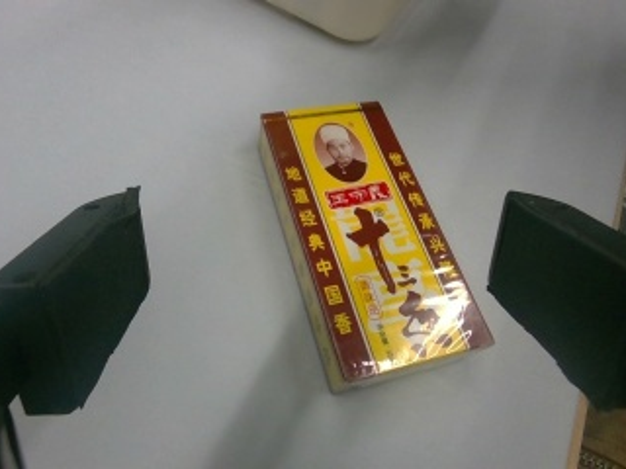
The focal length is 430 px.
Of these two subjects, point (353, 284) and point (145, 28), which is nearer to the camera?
point (353, 284)

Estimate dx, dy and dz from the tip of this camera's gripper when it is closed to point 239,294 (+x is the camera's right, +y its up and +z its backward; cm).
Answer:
(-2.9, -2.9, -6.2)

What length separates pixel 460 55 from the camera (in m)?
0.274

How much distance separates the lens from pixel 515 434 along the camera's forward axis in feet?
0.536

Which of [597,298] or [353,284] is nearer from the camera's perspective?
[597,298]

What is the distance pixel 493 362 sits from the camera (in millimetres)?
176

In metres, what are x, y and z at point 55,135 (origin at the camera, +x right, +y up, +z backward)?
(-0.120, 0.046, -0.191)

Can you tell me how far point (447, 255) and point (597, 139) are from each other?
0.525ft

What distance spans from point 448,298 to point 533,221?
0.251 ft

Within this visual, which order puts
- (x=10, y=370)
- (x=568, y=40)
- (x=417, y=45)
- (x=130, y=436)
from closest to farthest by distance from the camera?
(x=10, y=370), (x=130, y=436), (x=417, y=45), (x=568, y=40)

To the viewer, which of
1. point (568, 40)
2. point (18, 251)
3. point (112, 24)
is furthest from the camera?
point (568, 40)

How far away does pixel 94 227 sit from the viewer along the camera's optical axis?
0.078 metres

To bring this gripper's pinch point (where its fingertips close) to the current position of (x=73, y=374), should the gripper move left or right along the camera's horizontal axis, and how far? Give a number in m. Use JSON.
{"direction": "left", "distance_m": 0.039}

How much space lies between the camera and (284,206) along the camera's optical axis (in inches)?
6.84

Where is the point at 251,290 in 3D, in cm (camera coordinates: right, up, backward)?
(-2.5, -2.3, -17.1)

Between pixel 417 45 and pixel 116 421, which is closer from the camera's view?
pixel 116 421

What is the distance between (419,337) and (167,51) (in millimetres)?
197

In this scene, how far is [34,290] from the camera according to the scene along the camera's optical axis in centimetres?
6.1

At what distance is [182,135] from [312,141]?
0.216 feet

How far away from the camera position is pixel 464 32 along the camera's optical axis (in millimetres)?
288

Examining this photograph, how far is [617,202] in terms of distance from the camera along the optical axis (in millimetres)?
236

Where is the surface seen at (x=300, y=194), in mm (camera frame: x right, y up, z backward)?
(-5, 16, -171)

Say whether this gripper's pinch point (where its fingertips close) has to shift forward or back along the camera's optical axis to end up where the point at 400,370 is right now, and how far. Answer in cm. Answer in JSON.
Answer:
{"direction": "forward", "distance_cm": 3.9}

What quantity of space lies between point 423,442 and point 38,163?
19.6 centimetres

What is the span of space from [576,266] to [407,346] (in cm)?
7.8

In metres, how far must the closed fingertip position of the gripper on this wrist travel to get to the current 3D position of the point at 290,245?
0.069

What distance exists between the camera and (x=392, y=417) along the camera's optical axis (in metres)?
0.157
